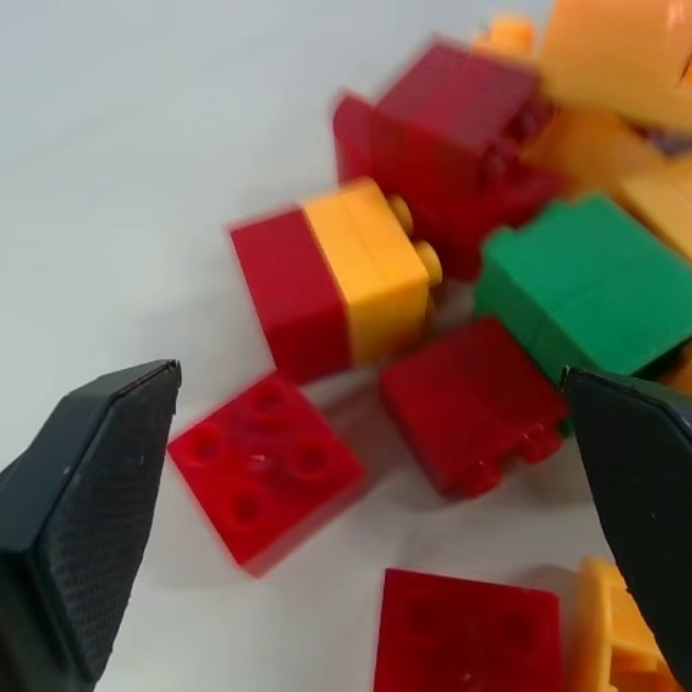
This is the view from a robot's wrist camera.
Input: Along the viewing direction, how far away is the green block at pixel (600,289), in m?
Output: Around 0.119 metres.
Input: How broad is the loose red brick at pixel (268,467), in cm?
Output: Around 3.2 centimetres.
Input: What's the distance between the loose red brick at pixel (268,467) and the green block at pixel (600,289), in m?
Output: Around 0.079 metres.
